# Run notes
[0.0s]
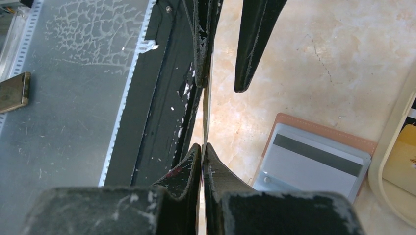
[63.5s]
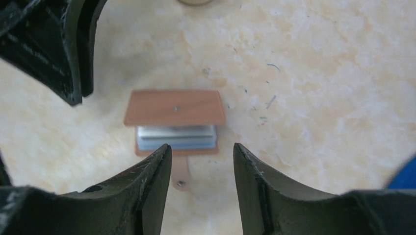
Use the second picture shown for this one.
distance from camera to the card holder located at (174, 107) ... 22.0 cm
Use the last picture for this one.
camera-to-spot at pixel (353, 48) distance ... 32.8 cm
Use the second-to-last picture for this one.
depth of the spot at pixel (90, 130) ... 37.6 cm
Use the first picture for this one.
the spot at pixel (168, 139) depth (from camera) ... 31.4 cm
